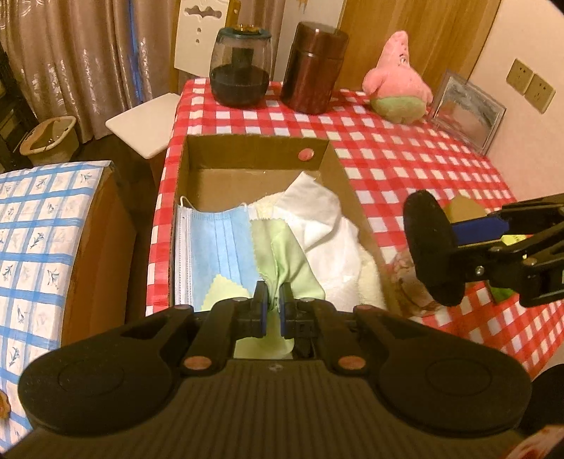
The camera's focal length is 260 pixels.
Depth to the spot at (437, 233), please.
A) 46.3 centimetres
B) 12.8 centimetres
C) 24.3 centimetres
B) 12.8 centimetres
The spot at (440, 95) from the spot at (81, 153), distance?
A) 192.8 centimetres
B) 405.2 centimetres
A) 192.8 centimetres
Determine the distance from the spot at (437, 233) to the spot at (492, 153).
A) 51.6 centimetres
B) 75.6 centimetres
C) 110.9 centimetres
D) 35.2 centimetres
B) 75.6 centimetres
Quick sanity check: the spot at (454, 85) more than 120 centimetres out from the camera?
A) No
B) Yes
A) No
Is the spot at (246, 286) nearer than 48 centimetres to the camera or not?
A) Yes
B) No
A) Yes
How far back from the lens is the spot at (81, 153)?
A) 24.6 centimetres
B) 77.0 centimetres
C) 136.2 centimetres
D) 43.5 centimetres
C) 136.2 centimetres
